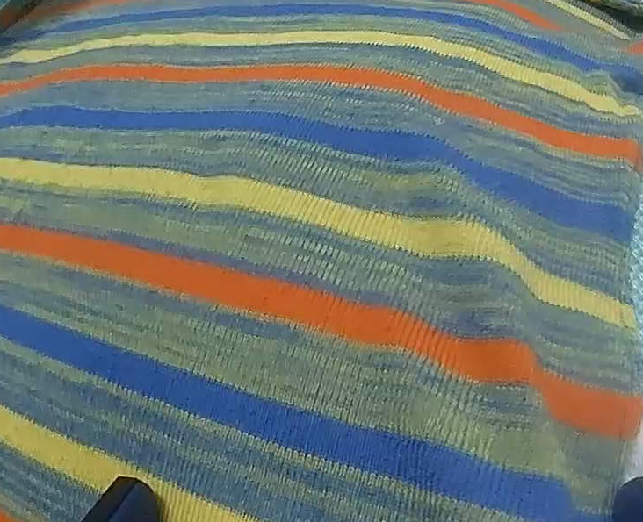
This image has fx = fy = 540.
Judge whether the knitted sweater at pixel (243, 248) lies more than 0.2 m away from the camera. (Y/N)
N
How much distance lies between the knitted sweater at pixel (243, 248) and the point at (451, 355), point to point? Roughly is fine.
The 3D distance between the knitted sweater at pixel (243, 248) and the point at (451, 355) comes to 0.06 m.
Tell me the distance between the point at (257, 436) and the point at (200, 359). Roughly is fine.
The distance of the point at (257, 436) from the point at (200, 359) is about 0.02 m.
Tell me the distance from the viewpoint to the point at (257, 436). Roughly is fine.
The distance from the camera to the point at (257, 436) is 0.10 m.
